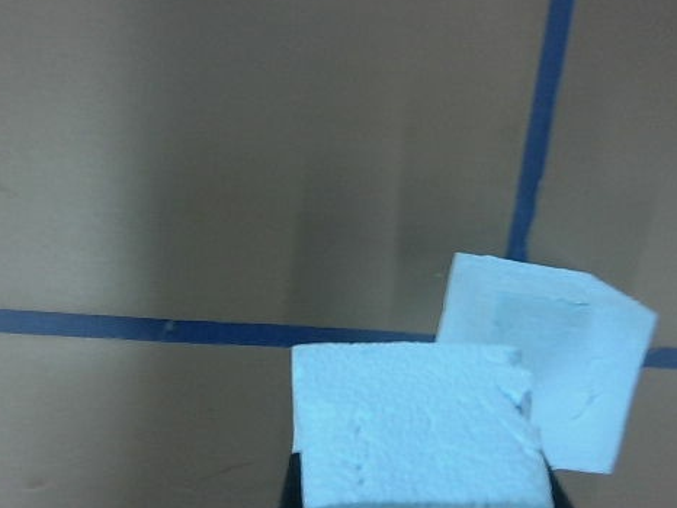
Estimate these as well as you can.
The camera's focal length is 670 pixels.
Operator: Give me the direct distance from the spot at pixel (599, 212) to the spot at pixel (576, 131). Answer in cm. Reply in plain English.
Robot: 3.6 centimetres or so.
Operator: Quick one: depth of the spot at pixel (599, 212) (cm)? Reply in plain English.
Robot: Close to 27.8 centimetres.
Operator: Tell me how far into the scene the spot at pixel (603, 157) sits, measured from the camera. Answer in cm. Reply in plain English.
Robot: Estimated at 27.2 centimetres.
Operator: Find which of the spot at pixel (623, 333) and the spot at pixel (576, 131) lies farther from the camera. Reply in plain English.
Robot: The farther one is the spot at pixel (576, 131).
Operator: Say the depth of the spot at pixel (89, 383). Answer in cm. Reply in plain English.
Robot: I'd say 28.0 centimetres.
